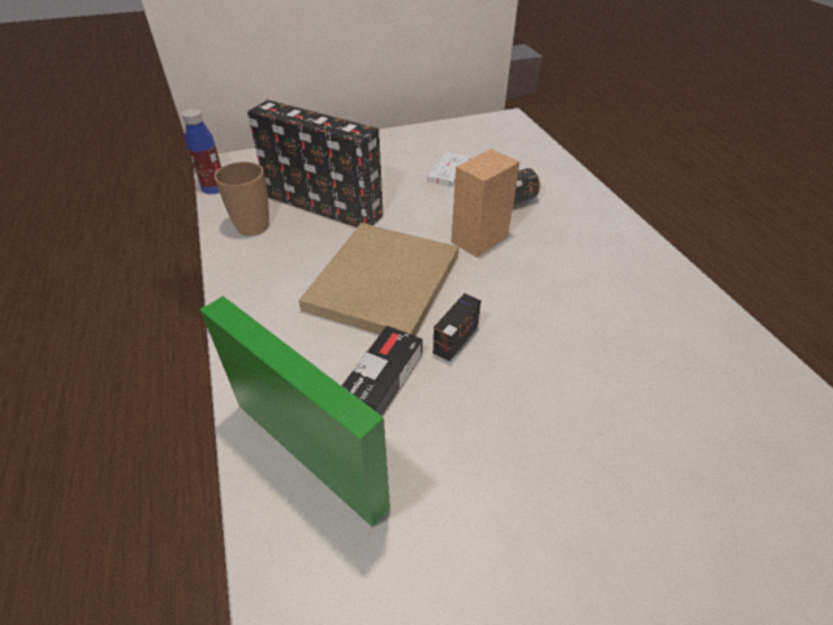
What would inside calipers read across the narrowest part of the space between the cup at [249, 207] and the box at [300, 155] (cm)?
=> 4.2
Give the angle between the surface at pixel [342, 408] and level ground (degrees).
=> 0
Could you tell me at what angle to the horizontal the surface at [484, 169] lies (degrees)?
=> 0
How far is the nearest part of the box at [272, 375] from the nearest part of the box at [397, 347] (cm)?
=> 5.1
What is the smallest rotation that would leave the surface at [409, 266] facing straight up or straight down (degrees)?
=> 0
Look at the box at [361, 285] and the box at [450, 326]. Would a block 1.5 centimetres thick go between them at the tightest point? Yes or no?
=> yes
